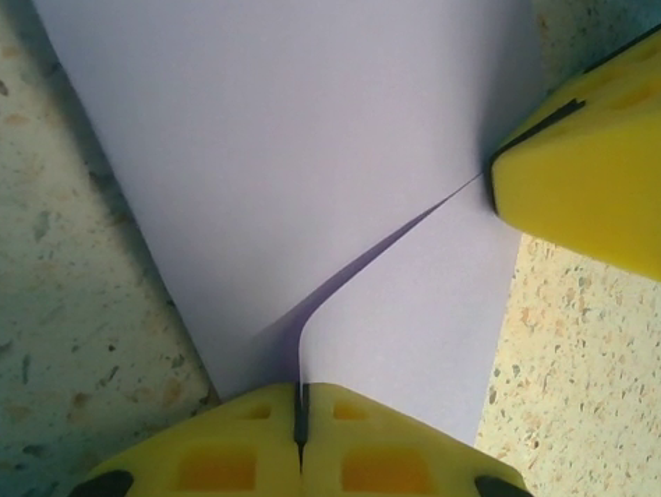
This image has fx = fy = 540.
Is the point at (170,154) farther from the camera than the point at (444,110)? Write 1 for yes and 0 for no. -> 0
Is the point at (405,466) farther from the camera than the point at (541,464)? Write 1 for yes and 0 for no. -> 0
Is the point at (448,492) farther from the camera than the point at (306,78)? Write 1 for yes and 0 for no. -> 0
